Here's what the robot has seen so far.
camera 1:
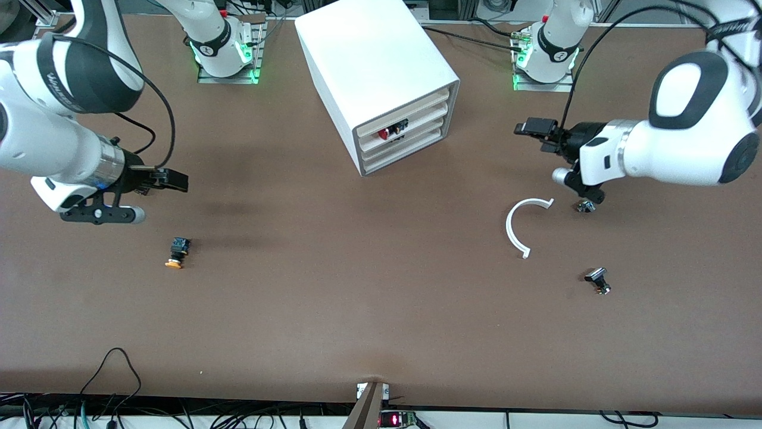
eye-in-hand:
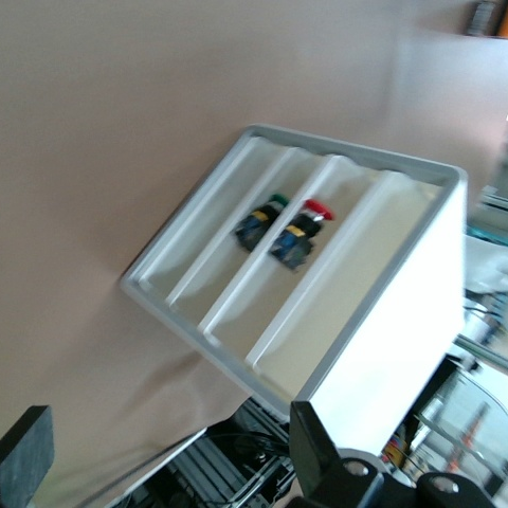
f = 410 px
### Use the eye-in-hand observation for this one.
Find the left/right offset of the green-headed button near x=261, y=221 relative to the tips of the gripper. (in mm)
85 mm to the right

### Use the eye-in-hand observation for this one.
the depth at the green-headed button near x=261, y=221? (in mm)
493 mm

